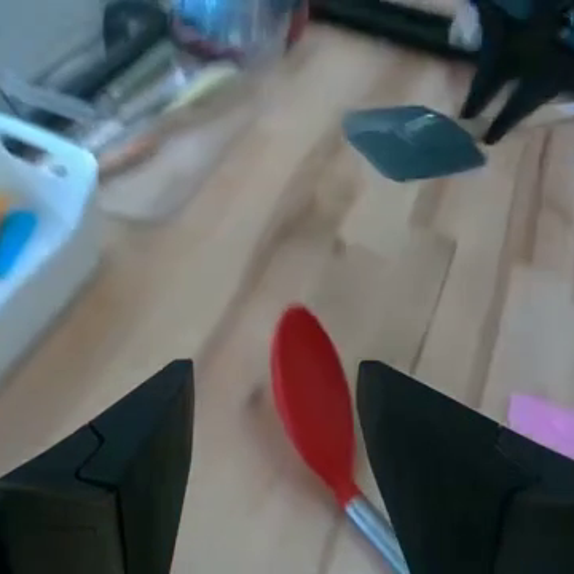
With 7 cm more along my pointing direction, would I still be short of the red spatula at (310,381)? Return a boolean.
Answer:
true
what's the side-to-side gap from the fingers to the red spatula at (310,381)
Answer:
I'd say 33 mm right.
